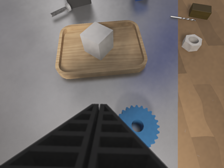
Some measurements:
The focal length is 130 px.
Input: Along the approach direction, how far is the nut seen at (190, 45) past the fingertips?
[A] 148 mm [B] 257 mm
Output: A
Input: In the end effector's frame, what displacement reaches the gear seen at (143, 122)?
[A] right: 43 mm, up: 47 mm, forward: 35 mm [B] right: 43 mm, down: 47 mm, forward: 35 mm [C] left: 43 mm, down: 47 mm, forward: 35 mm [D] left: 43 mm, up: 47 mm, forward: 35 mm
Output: B
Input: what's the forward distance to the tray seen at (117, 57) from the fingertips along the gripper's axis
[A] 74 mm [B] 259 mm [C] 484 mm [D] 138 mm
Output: D
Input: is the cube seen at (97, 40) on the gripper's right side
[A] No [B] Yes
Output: A
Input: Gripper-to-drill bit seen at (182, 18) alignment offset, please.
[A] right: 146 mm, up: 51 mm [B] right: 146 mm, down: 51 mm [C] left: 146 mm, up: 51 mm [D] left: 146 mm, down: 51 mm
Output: A
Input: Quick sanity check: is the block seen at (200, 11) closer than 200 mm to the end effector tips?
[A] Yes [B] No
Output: B
